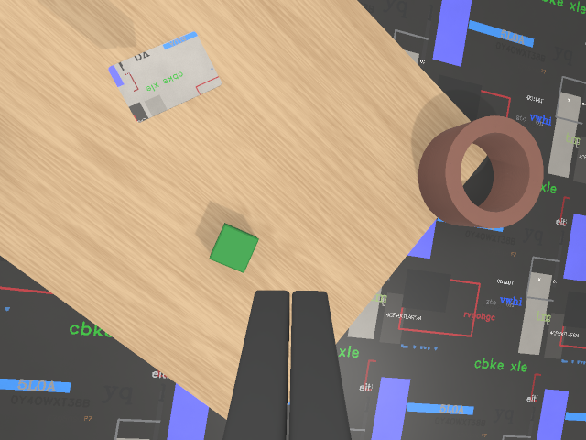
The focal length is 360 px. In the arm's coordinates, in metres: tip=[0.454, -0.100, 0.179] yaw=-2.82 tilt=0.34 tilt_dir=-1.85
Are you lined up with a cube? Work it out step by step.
Cube: at (233, 247)
Where the gripper would land: (251, 247)
Offset right in the image: about -0.015 m
Offset up in the image: about 0.000 m
Image right, in the arm's axes = (cos(yaw), sin(yaw)) = (cos(-2.82), sin(-2.82)) = (-0.949, -0.316)
Image up, in the arm's axes = (-sin(yaw), cos(yaw)) = (0.316, -0.949)
Move = offset right * image right + offset up * image up = -0.015 * (-0.949, -0.316) + 0.000 * (0.316, -0.949) = (0.014, 0.005) m
New position = tip + move = (0.454, -0.100) + (0.014, 0.005) = (0.468, -0.095) m
Distance to move = sqrt(0.014^2 + 0.005^2) = 0.015 m
Lined up (within 0.02 m)? 0.015 < 0.02, so yes
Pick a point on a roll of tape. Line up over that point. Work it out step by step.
Roll of tape: at (508, 173)
Where the gripper would land: (251, 247)
Offset right in the image: about 0.270 m
Offset up in the image: about 0.073 m
Image right, in the arm's axes = (cos(yaw), sin(yaw)) = (cos(-2.82), sin(-2.82)) = (-0.949, -0.316)
Image up, in the arm's axes = (-sin(yaw), cos(yaw)) = (0.316, -0.949)
Move = offset right * image right + offset up * image up = 0.270 * (-0.949, -0.316) + 0.073 * (0.316, -0.949) = (-0.233, -0.155) m
New position = tip + move = (0.454, -0.100) + (-0.233, -0.155) = (0.221, -0.255) m
Distance to move = sqrt((-0.233)^2 + (-0.155)^2) = 0.280 m
Lined up already (within 0.02 m)? 0.280 >= 0.02, so no
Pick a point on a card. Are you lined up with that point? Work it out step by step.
Card: at (165, 76)
Where the gripper would land: (251, 247)
Offset right in the image: about -0.077 m
Offset up in the image: about 0.154 m
Image right, in the arm's axes = (cos(yaw), sin(yaw)) = (cos(-2.82), sin(-2.82)) = (-0.949, -0.316)
Image up, in the arm's axes = (-sin(yaw), cos(yaw)) = (0.316, -0.949)
Move = offset right * image right + offset up * image up = -0.077 * (-0.949, -0.316) + 0.154 * (0.316, -0.949) = (0.122, -0.122) m
New position = tip + move = (0.454, -0.100) + (0.122, -0.122) = (0.576, -0.222) m
Distance to move = sqrt(0.122^2 + (-0.122)^2) = 0.173 m
Lined up (within 0.02 m)? 0.173 >= 0.02, so no
